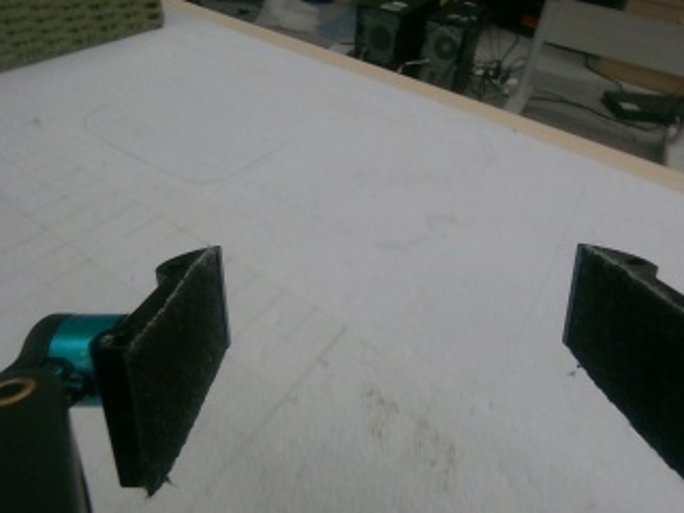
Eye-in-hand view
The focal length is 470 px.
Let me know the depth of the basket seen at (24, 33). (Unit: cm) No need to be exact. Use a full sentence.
The basket seen at (24, 33) has a depth from the camera of 40 cm.
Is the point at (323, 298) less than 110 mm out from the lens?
no
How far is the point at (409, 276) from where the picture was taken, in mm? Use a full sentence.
The point at (409, 276) is at a depth of 263 mm.
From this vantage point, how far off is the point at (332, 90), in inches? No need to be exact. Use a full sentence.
The camera is separated from the point at (332, 90) by 17 in.
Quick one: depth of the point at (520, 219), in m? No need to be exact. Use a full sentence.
The distance between the lens and the point at (520, 219) is 0.31 m.
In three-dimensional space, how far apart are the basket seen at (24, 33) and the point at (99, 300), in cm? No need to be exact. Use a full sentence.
The Euclidean distance from the basket seen at (24, 33) to the point at (99, 300) measures 31 cm.
